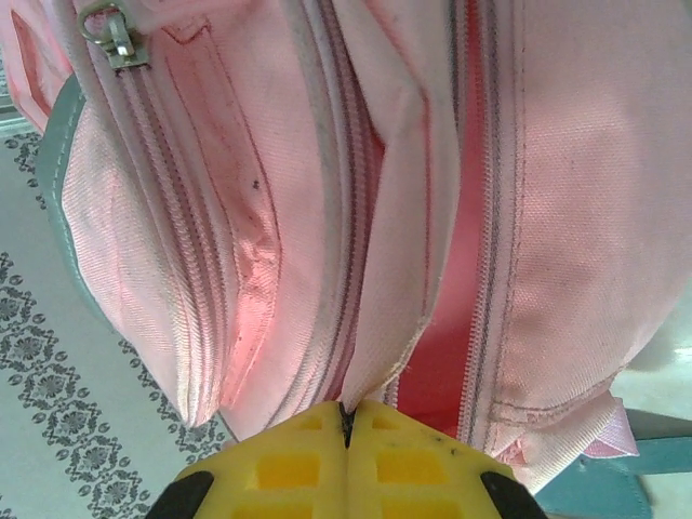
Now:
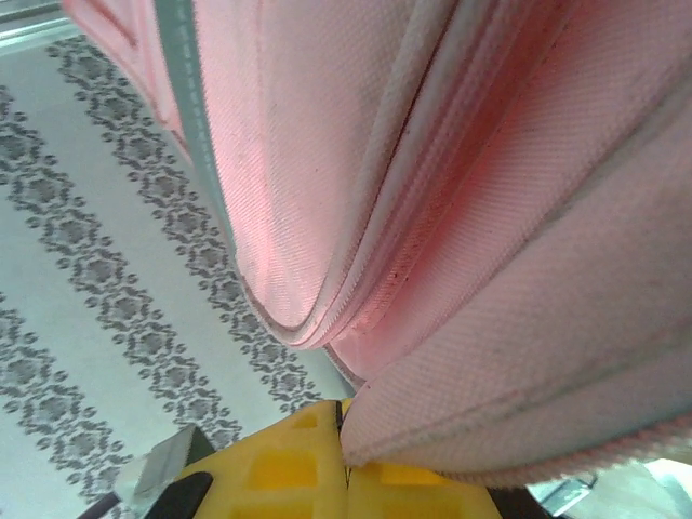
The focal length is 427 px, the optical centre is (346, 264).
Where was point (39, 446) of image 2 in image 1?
out of view
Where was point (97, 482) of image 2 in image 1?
out of view
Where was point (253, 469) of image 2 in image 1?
on the gripper
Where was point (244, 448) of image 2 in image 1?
on the gripper
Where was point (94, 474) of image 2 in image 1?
out of view
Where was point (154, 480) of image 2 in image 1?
out of view
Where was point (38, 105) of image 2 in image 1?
out of view
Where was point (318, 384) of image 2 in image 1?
hidden
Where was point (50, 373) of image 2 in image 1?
out of view
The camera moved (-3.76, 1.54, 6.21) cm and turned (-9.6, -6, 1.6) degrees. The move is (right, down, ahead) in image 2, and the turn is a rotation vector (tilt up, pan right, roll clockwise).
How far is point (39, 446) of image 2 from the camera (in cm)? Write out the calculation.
Match in image 1: out of view, so can't triangulate
Depth by eye ≈ 52.0 cm
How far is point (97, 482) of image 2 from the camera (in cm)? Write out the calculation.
Match in image 1: out of view, so can't triangulate
Depth by eye ≈ 55.1 cm
